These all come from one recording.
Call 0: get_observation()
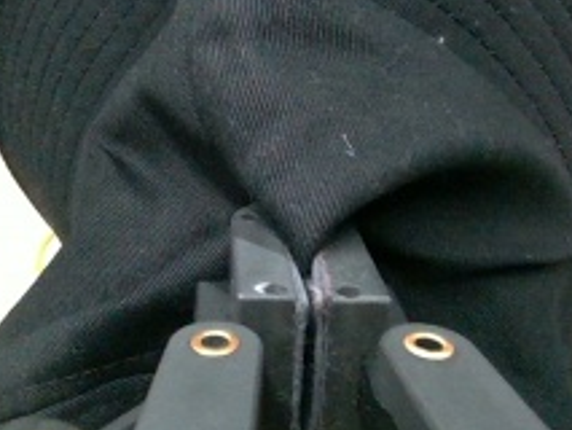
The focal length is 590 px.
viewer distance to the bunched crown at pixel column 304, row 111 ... 0.093 m
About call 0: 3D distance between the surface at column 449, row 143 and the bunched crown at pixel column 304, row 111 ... 0.023 m
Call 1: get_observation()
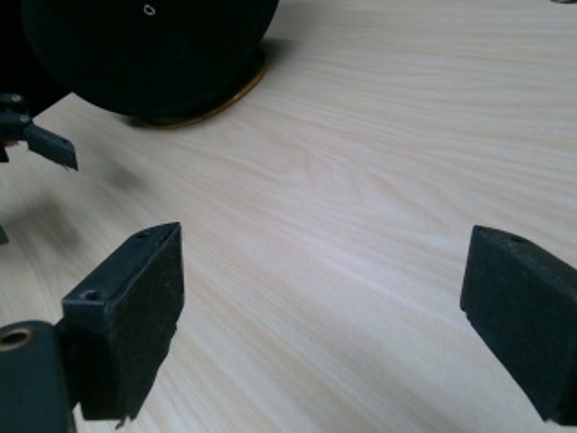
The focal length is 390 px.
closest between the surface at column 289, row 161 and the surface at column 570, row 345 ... the surface at column 570, row 345
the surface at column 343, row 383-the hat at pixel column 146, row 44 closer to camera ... the surface at column 343, row 383
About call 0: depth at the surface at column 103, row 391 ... 0.090 m
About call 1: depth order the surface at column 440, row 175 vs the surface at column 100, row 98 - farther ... the surface at column 100, row 98
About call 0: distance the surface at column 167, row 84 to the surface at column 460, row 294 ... 0.061 m
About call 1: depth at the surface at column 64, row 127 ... 0.503 m
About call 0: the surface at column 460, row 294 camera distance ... 0.100 m
